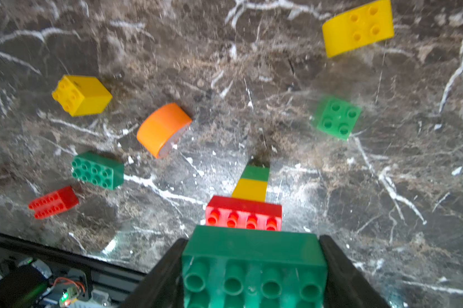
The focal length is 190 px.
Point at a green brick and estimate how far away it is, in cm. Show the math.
Location: (253, 269)
Edges: (182, 266), (326, 266)
Size in pixels = 326 - 182 = 144 px
Actual size ≈ 6.0 cm
Depth = focal length × actual size / size in pixels = 190 × 6.0 / 144 = 7.9 cm
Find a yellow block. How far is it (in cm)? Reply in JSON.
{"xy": [363, 26], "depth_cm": 17.4}
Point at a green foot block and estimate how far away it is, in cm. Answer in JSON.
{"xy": [336, 114], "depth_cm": 17.9}
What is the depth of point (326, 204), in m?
0.24
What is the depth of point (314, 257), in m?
0.08
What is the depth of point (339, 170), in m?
0.23
